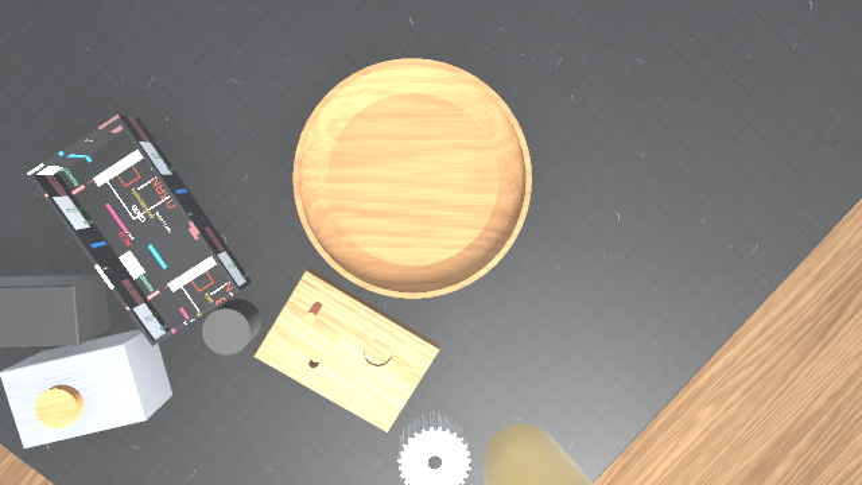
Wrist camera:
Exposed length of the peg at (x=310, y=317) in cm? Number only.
2.9
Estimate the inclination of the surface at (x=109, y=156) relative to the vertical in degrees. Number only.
90
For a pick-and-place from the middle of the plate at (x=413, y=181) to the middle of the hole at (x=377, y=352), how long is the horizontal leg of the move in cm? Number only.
11.1
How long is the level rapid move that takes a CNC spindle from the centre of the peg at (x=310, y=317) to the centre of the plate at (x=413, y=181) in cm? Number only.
9.9
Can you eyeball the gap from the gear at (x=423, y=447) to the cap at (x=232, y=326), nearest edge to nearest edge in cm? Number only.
11.5
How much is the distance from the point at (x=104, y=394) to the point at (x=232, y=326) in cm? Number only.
8.0
